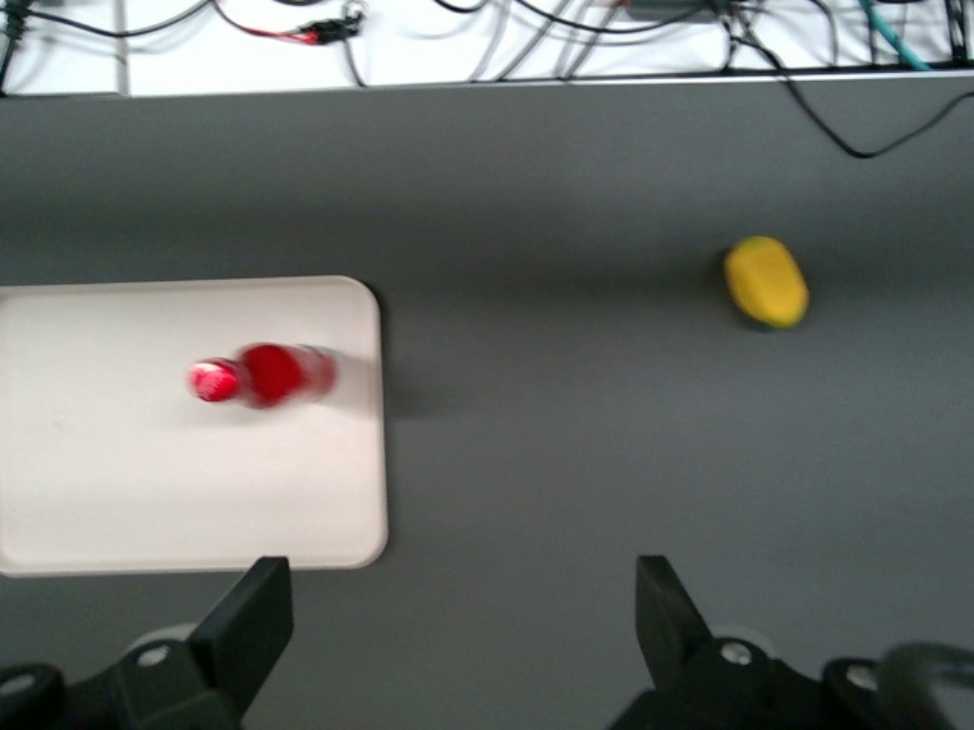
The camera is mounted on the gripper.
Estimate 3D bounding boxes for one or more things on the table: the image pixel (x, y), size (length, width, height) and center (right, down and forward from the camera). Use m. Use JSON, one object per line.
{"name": "yellow lemon", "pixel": [766, 282], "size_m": [0.082, 0.052, 0.047], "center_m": [0.242, -0.071, 0.517]}

